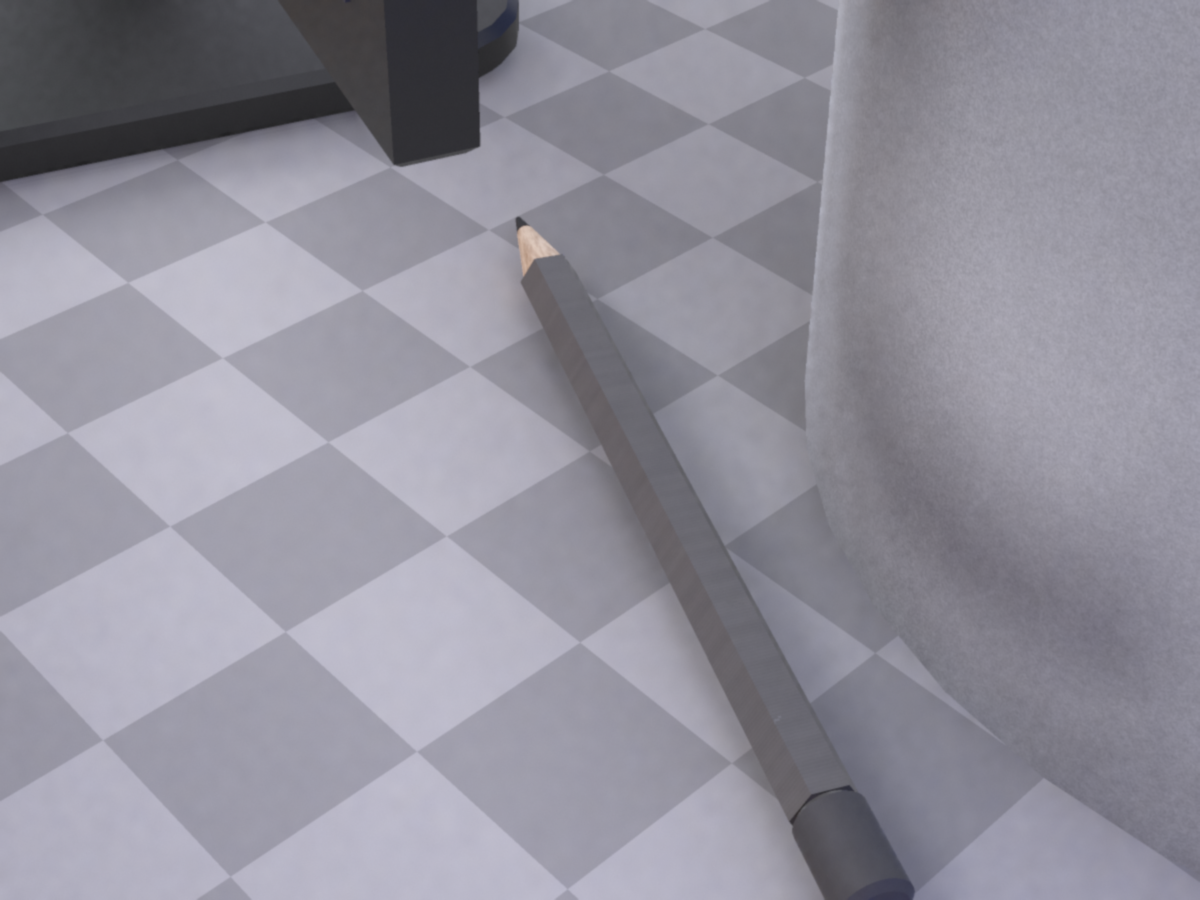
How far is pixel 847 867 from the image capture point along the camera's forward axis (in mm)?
198

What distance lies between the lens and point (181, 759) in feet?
0.717

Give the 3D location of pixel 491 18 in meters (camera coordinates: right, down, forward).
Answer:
(-0.021, -0.085, 0.349)

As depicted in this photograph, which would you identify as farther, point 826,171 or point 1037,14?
point 826,171

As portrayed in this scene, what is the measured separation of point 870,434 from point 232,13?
0.591 ft

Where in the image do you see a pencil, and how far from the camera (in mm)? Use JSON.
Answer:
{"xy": [714, 596], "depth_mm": 229}

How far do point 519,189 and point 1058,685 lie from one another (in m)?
0.150

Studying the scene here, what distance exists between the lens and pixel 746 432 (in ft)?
0.883

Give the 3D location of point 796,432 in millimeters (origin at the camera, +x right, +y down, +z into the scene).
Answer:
(30, -3, 269)

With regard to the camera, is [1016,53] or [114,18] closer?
[1016,53]

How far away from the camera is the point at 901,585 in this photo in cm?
23.2

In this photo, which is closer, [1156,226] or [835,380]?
[1156,226]

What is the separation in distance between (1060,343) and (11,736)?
13.5 cm

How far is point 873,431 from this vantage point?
0.230 meters

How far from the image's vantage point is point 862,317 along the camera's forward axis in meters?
0.226

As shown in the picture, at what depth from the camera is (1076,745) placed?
0.212 metres

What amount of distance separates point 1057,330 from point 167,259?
0.169 metres

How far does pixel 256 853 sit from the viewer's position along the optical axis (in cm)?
20.8
